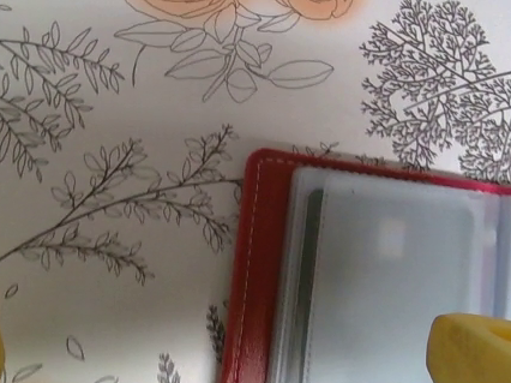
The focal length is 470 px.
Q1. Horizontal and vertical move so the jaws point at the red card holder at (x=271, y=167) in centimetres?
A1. right: 1.2; up: 1.2

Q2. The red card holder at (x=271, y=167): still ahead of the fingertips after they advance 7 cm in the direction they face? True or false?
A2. false

